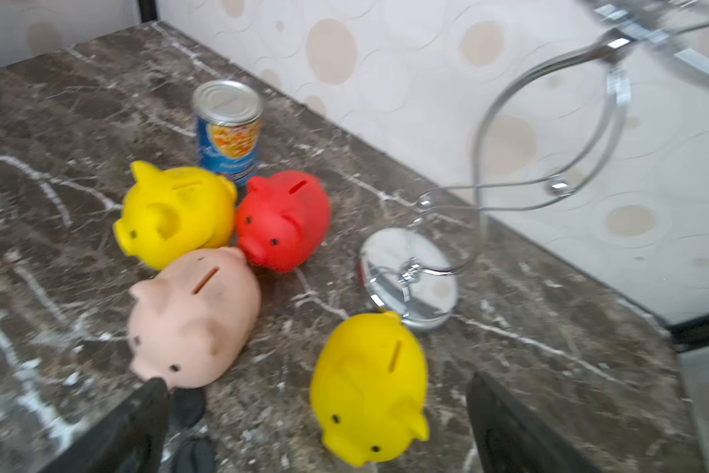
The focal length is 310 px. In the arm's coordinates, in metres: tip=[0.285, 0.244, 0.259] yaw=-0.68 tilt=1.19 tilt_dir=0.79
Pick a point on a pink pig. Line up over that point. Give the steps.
Pink pig: pixel (190, 317)
Spot straight below the gripper: (256, 464)
Offset right in the image ≈ -0.070 m
Offset up in the image ≈ 0.079 m
Image right, in the arm's axes = (cos(yaw), sin(yaw)) = (cos(-0.68), sin(-0.68)) = (0.778, -0.629)
Image up, in the arm's axes = (-sin(yaw), cos(yaw)) = (0.629, 0.778)
Move = offset right × image right + offset up × image up = -0.070 × (0.778, -0.629) + 0.079 × (0.629, 0.778) = (-0.005, 0.105) m
Target = tip + move = (0.285, 0.244) + (-0.005, 0.105) = (0.280, 0.349) m
Length of the move = √((-0.005)² + 0.105²) = 0.105 m
Lined up to begin with (within 0.02 m)? 0.105 ≥ 0.02, so no
